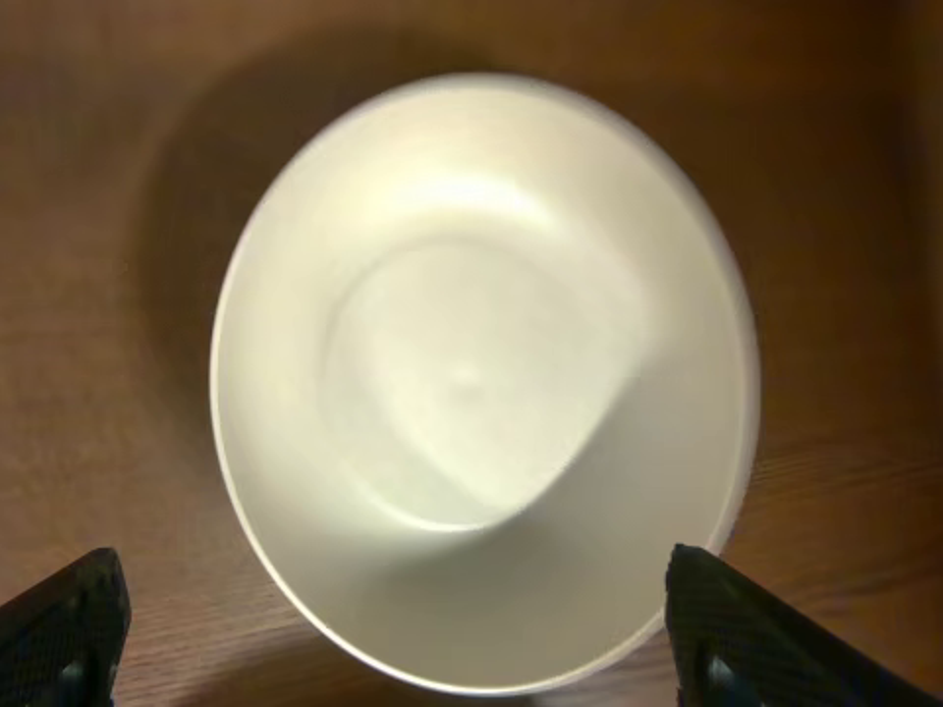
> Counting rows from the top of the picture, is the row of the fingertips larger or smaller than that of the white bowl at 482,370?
larger
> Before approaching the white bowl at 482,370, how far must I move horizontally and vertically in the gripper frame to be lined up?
right 3.9cm; down 4.3cm
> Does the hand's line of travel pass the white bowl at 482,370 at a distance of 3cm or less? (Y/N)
N
